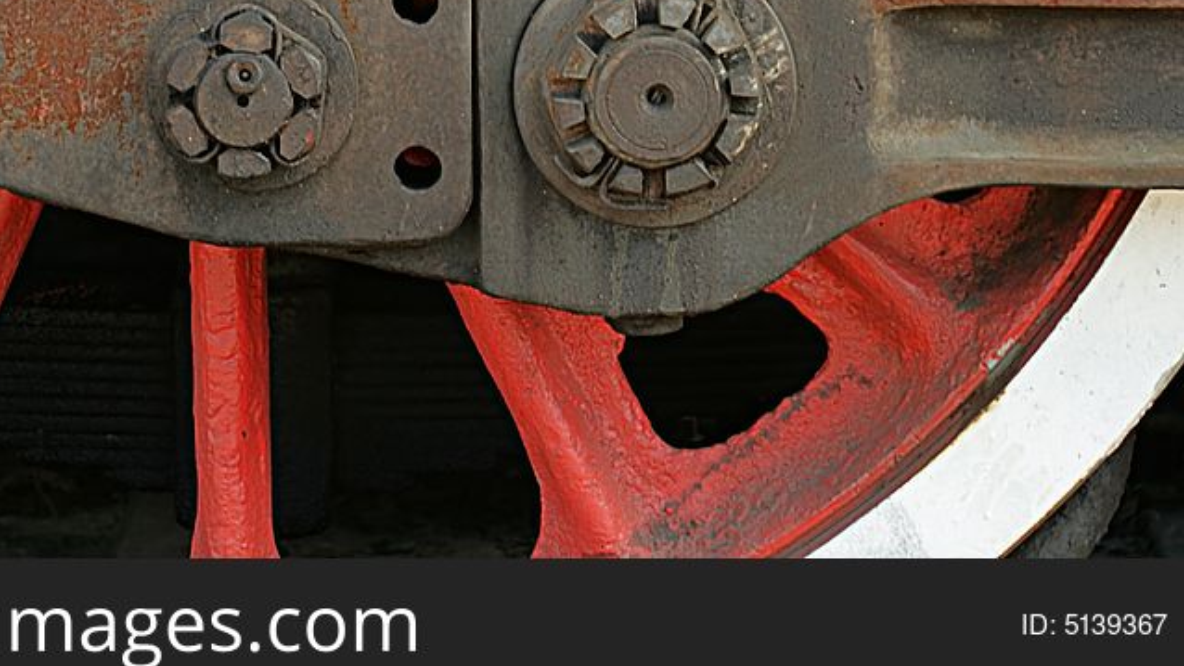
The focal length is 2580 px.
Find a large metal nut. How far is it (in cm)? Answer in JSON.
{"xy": [654, 93], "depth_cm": 141.4}
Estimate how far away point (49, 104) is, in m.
1.487
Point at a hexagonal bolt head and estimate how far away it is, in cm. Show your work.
Location: (245, 95)
Endpoints: (236, 182), (255, 6)
Apparent size = sqrt((255 - 236)^2 + (182 - 6)^2) = 177 px
Real size: about 9.9 cm
Depth = focal length * real size / apparent size = 2580 * 9.9 / 177 = 144.3 cm
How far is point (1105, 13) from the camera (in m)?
1.458
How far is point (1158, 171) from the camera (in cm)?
146.0
